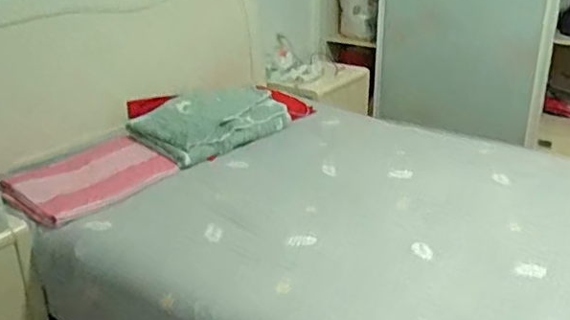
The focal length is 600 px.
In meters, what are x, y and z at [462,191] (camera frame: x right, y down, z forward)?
(0.595, 0.104, 1.996)

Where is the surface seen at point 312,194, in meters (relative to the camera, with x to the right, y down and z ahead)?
(0.090, 0.110, 1.935)

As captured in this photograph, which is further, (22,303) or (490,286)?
(22,303)

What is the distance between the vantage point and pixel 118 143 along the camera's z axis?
2066mm

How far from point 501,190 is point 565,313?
2.214 feet

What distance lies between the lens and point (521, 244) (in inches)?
65.58

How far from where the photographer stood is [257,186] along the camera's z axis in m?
1.956

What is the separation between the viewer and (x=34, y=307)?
1.705 metres

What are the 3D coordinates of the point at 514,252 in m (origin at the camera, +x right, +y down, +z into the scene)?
(0.629, 0.253, 1.622)

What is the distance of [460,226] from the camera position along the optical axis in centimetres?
174.8

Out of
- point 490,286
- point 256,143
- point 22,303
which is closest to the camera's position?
point 490,286

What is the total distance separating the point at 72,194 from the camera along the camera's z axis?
1.819m

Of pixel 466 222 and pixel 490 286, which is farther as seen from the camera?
pixel 466 222

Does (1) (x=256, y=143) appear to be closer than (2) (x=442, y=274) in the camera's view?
No

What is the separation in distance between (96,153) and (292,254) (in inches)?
31.05

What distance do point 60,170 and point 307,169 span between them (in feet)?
2.605

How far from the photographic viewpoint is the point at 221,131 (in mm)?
2213

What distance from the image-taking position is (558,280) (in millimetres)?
1501

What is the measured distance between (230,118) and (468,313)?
118.9 centimetres

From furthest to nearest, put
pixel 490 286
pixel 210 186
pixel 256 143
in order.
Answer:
pixel 256 143 > pixel 210 186 > pixel 490 286

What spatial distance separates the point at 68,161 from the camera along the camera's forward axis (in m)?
1.965

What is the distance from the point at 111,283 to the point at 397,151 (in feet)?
3.847

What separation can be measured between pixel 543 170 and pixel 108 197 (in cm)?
154.6
